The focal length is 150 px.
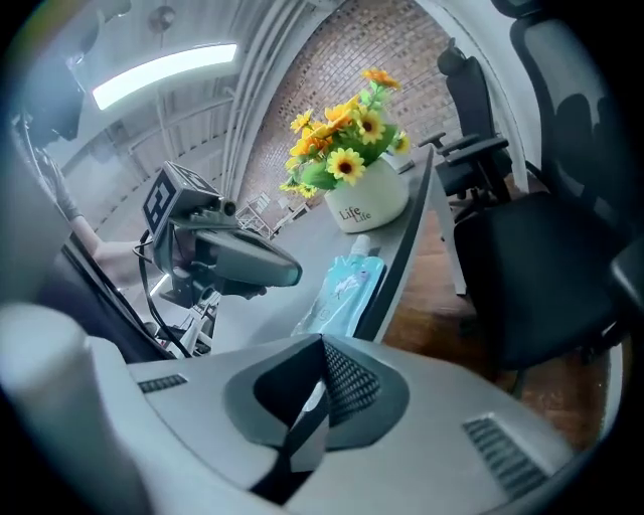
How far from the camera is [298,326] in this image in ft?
0.498

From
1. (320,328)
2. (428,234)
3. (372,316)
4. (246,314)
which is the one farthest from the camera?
(428,234)

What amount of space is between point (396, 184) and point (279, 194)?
11.342ft

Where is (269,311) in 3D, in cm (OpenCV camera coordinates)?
(-8.7, 9.3, 23.9)

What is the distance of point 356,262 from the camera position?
0.161 meters

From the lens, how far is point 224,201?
15.5 centimetres

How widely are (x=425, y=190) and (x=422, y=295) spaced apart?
0.808 meters

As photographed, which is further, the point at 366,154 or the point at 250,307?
the point at 250,307

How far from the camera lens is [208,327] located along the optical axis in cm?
152.2

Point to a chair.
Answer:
(544,262)

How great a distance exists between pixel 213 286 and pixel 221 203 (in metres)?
0.094

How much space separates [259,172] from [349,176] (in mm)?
3661

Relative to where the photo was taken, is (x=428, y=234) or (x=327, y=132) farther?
(x=428, y=234)

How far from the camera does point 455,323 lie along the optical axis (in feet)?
1.800

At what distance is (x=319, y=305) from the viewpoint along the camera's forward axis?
15.2 centimetres

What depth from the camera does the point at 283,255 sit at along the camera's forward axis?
14.3 centimetres

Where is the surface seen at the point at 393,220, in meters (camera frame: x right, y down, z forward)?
(0.094, -0.045, 0.182)

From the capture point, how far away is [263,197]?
145.18 inches
